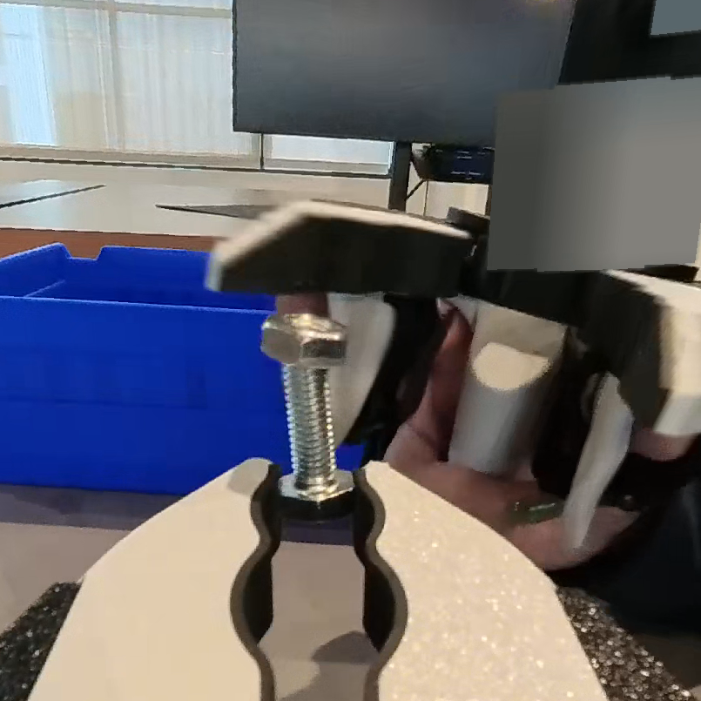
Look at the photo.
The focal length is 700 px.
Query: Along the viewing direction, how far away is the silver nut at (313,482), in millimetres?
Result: 123 millimetres
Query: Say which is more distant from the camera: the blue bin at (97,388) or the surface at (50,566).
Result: The blue bin at (97,388)
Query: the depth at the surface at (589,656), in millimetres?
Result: 80 millimetres
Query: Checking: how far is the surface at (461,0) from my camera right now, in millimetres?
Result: 2823 millimetres
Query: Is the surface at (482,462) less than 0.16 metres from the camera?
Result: No
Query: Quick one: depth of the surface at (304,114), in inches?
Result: 110.6 inches
